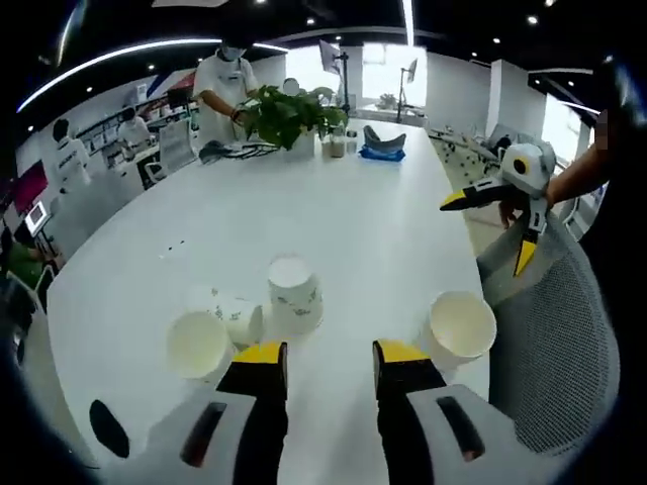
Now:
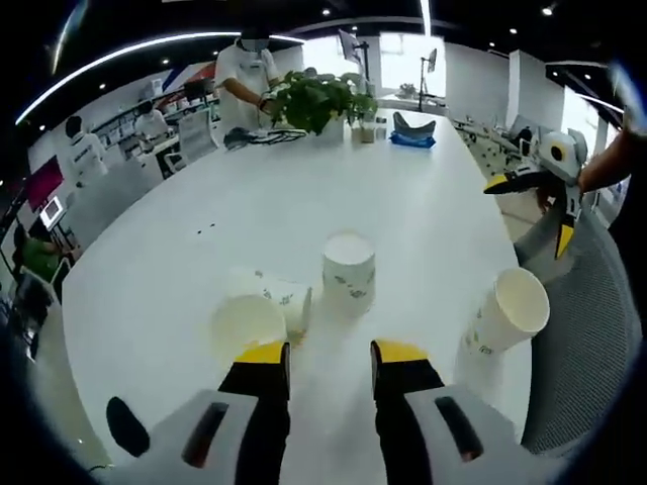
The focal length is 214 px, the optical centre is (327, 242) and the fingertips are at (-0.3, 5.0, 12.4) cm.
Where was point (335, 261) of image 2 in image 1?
[275, 283]
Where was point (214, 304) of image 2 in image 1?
[174, 320]
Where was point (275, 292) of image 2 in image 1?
[226, 309]
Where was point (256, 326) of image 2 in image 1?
[206, 342]
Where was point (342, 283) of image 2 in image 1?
[284, 303]
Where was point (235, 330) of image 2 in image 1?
[188, 346]
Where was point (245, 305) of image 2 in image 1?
[197, 321]
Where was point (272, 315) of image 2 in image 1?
[217, 332]
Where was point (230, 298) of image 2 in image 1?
[188, 314]
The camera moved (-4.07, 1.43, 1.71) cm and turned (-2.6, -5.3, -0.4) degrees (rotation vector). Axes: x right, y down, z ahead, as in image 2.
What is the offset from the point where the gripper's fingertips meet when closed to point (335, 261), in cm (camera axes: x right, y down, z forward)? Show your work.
Match in image 1: (275, 283)
Lens distortion: small
Without the rotation = (275, 283) rotated by (2.6, 5.3, 0.4) degrees = (296, 272)
Shift in x = 296 - 335 = -39 px
Pixels from centre = 296 - 327 = -31 px
Depth = (focal length * move right - pixels from centre * move ahead) / shift = (214 * (-4.07) - (-31) * 1.71) / (-39) = (-870.98 - (-53.01)) / (-39) = -817.97 / (-39) = 21.0 cm
Right of the camera = (x - centre x) * depth / focal length = (335 - 327) * 21.0 / 214 = 0.8 cm
Down from the camera = (y - centre y) * depth / focal length = (261 - 242) * 21.0 / 214 = 1.9 cm
Offset = (right, down, depth) - fingertips = (0.8, 1.9, 21.0) - (-0.3, 5.0, 12.4) = (1.1, -3.1, 8.6) cm
If I closed now, would that point be between the fingertips? no
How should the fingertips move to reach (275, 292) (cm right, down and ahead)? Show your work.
Match in image 1: (226, 309)
Lens distortion: too large to triangulate
Depth ≈ 20.8 cm
Right of the camera ≈ -5.3 cm
Down from the camera ≈ 5.1 cm
Offset = (right, down, depth) - fingertips = (-5.3, 5.1, 20.8) - (-0.3, 5.0, 12.4) = (-5.0, 0.1, 8.4) cm
If I closed now, would that point be between the fingertips? no
